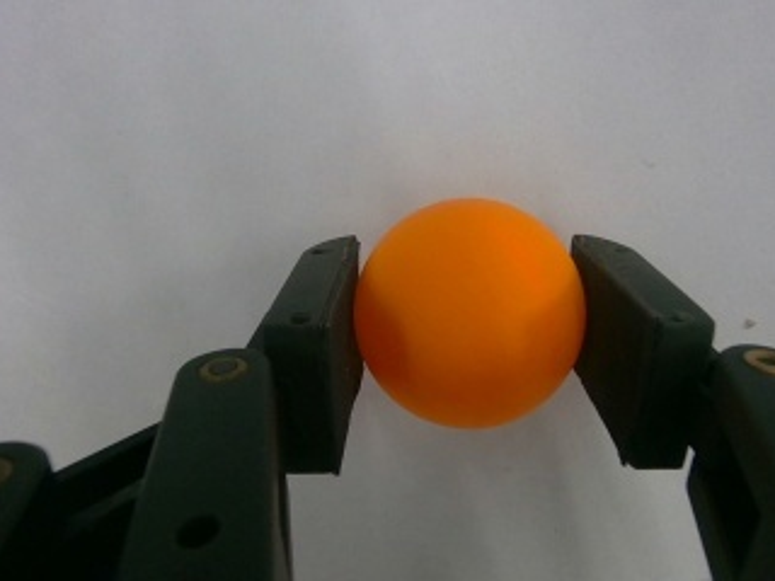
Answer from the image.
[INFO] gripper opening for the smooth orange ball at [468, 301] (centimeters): 4
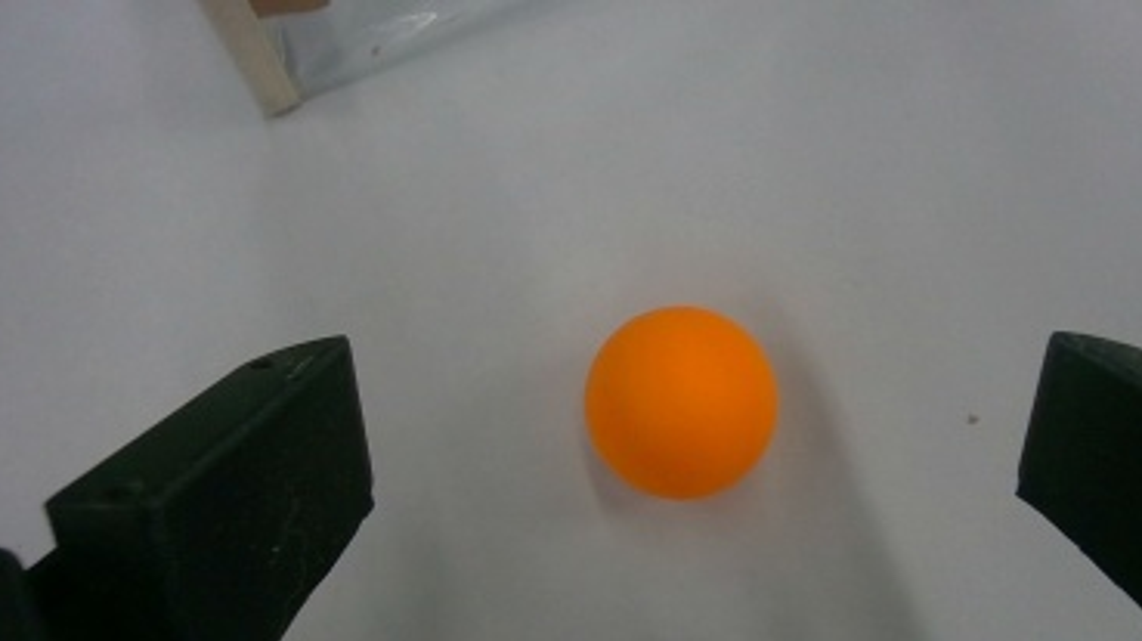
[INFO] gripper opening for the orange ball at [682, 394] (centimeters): 4
